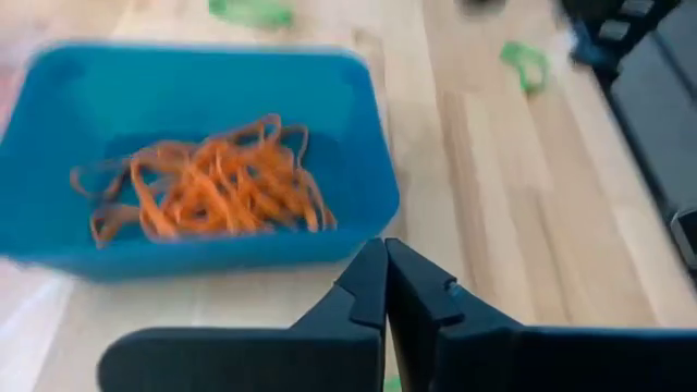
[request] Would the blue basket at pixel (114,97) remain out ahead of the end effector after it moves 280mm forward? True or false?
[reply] false
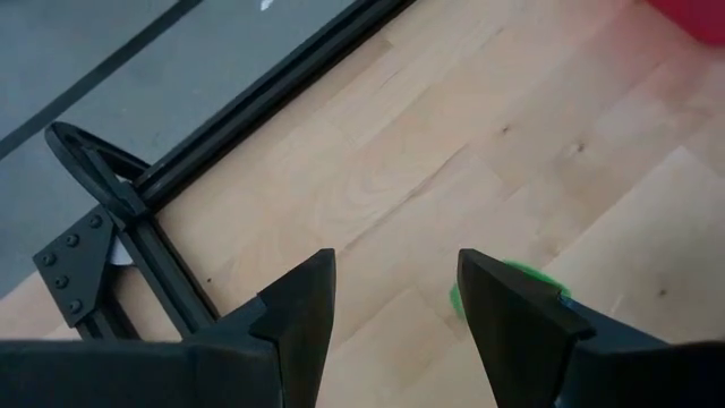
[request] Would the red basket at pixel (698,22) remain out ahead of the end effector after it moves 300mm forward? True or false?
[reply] false
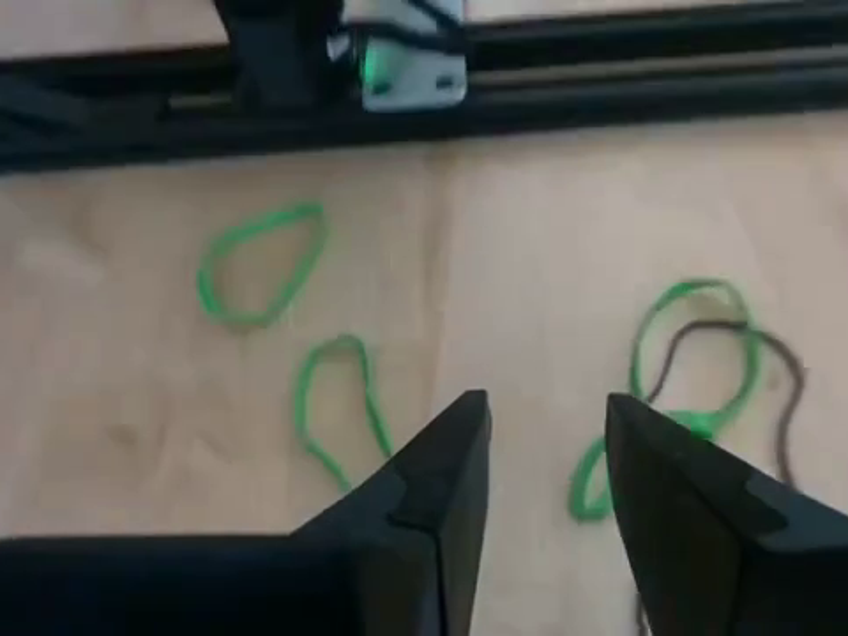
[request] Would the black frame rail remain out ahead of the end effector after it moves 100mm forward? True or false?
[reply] true
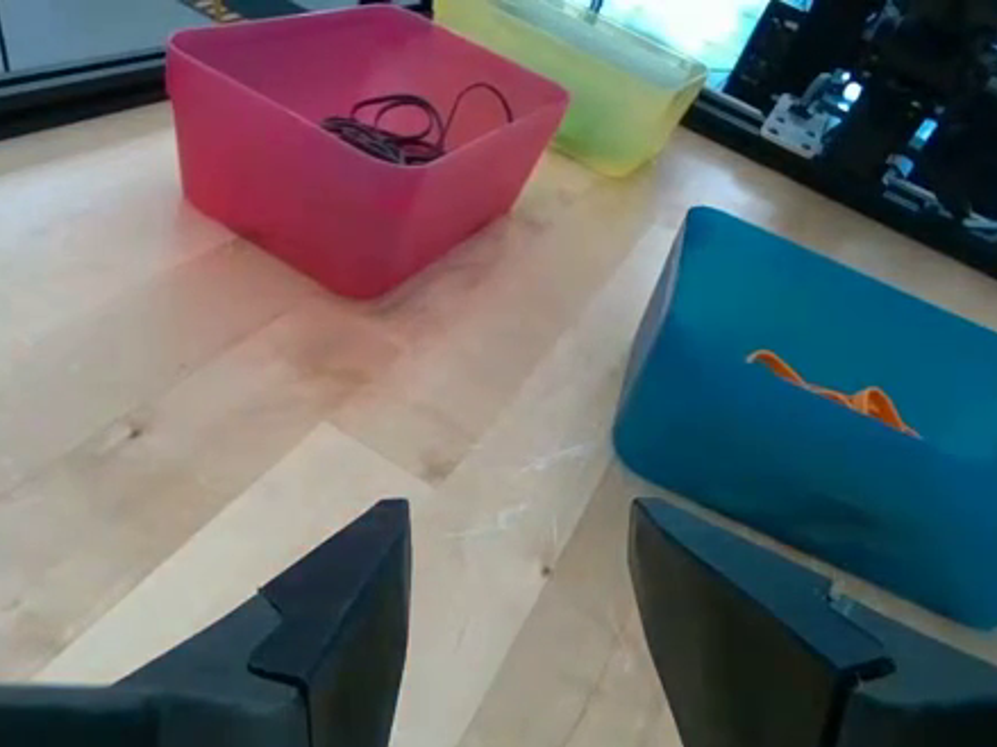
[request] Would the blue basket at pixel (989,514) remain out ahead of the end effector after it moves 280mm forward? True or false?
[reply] false
